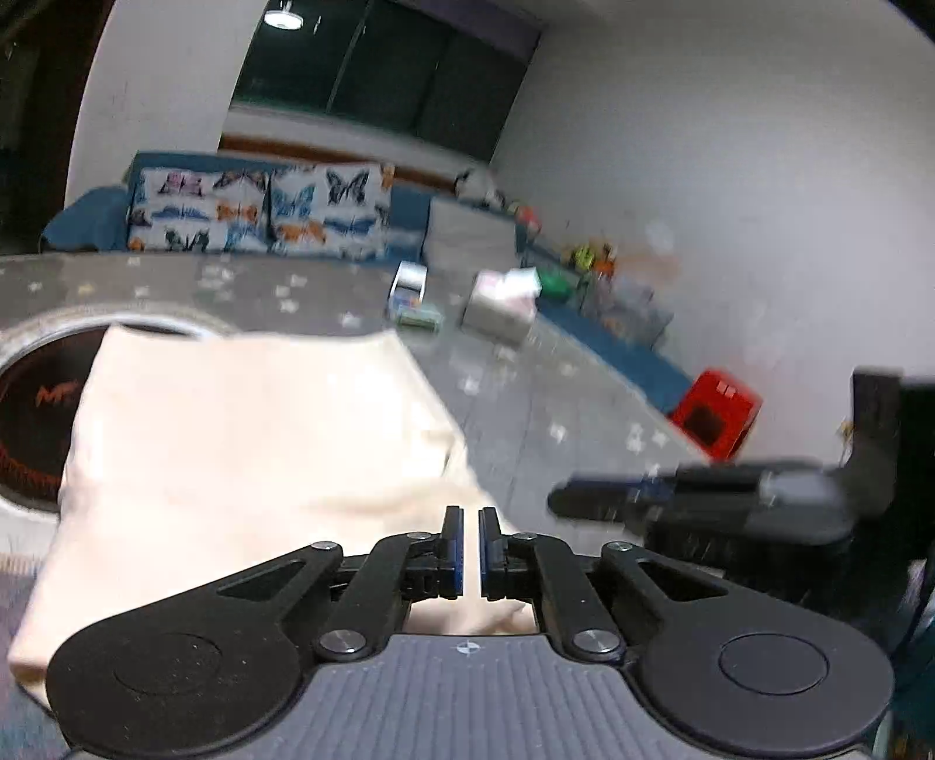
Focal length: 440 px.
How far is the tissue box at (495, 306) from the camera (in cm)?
56.9
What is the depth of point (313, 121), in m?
2.078
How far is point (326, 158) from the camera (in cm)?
213.8
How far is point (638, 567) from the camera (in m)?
0.087
